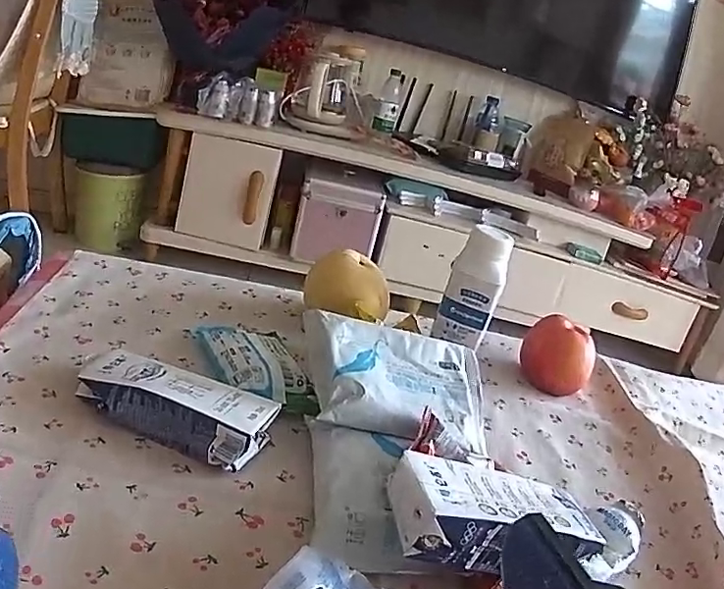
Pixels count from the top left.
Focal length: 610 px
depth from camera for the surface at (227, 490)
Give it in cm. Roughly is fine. In camera coordinates, the surface at (227, 490) has a depth of 34 centimetres.
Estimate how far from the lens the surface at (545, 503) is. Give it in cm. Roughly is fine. From where the picture was taken, the surface at (545, 503) is about 33 centimetres away.
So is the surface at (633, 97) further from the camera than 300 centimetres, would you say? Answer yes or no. no
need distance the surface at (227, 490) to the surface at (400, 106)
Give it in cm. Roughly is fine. Going straight from the surface at (227, 490) to the surface at (400, 106) covers 163 centimetres.
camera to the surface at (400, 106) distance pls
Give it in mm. Along the camera's viewing axis, the surface at (400, 106) is 1801 millimetres out.
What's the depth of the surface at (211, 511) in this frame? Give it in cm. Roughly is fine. From where the picture was taken, the surface at (211, 511) is about 32 centimetres away.
